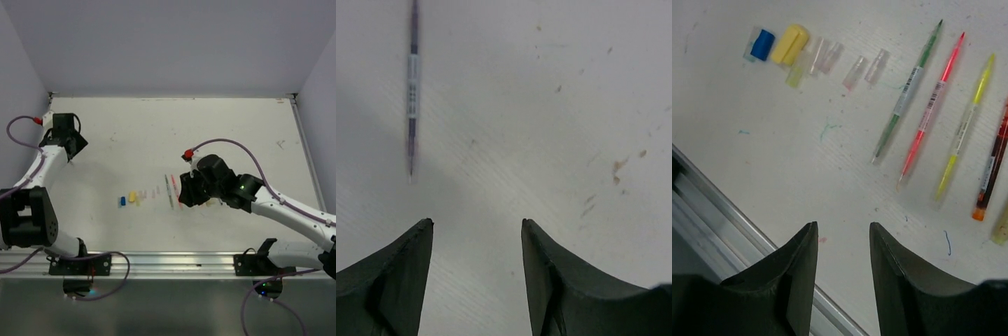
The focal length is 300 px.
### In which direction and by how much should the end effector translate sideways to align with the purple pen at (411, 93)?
left by 0.060 m

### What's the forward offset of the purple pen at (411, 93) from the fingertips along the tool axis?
0.127 m

